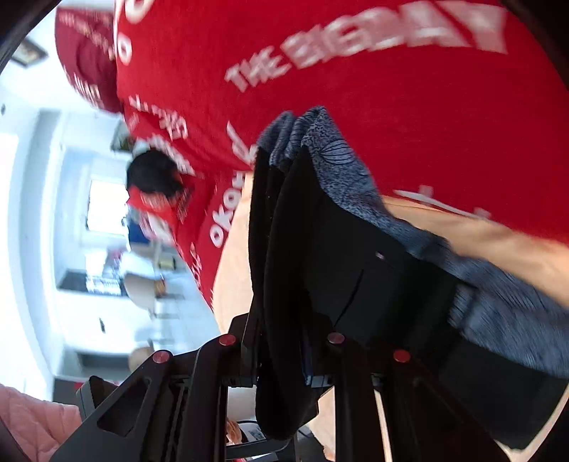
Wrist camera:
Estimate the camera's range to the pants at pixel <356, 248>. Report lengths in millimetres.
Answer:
Approx. 164 mm.
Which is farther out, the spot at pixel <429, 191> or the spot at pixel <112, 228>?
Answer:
The spot at pixel <112, 228>.
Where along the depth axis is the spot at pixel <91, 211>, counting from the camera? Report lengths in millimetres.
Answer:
Approx. 2790 mm.
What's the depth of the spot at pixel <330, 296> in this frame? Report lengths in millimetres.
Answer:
Approx. 173 mm.
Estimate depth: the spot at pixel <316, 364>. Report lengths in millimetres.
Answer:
Approx. 71 mm.
